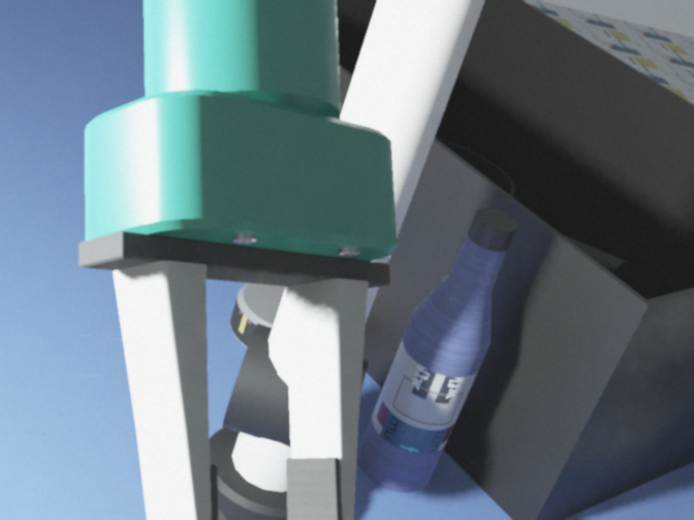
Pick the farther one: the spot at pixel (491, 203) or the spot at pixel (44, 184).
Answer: spot at pixel (44, 184)
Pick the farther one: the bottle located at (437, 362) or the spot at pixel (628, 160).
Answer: spot at pixel (628, 160)
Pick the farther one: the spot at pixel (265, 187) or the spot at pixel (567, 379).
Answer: spot at pixel (567, 379)
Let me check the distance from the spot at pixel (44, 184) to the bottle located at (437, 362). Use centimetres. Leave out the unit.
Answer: 48.0
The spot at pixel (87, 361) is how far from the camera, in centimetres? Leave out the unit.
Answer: 88.9
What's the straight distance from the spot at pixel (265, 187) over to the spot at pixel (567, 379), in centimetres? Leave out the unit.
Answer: 60.3
